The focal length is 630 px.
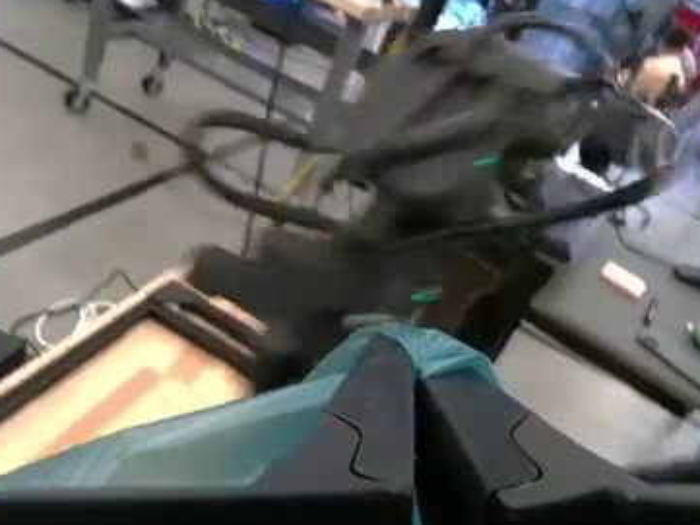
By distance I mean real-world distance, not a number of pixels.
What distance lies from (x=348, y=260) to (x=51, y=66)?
11.074 ft

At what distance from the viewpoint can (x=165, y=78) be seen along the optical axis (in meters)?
3.62

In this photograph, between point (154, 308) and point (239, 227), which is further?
point (239, 227)

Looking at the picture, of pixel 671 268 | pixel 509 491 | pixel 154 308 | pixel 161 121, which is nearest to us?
pixel 509 491

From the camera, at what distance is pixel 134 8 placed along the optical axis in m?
3.30

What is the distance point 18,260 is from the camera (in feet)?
6.54

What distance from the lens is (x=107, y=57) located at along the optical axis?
355.1cm

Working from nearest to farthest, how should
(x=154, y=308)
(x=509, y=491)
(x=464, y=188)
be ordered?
(x=509, y=491) < (x=464, y=188) < (x=154, y=308)

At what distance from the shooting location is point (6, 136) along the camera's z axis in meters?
2.55

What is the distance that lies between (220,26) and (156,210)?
1475mm

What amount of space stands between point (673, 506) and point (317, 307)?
25.1 centimetres

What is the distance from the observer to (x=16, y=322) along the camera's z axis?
5.875ft

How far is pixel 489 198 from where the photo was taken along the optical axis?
26.5 cm

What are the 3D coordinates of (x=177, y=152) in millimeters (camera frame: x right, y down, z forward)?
(-818, -525, 2977)

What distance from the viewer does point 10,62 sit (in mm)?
3088

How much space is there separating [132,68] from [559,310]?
10.562ft

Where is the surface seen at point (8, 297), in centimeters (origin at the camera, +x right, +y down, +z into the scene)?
(-101.0, 10.3, 185.6)

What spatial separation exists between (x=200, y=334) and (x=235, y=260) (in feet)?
1.89

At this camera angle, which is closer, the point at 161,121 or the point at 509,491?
the point at 509,491

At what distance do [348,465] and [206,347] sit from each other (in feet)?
2.75

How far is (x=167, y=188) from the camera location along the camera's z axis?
2.68m

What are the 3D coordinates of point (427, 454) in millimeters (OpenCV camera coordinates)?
(10, 26, 84)

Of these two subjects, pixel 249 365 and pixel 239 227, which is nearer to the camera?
pixel 249 365
